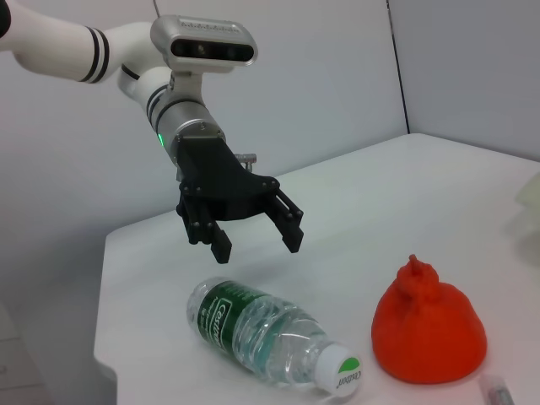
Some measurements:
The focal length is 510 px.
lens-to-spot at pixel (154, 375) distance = 18 in
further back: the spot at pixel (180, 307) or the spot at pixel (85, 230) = the spot at pixel (85, 230)
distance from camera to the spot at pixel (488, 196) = 25 in
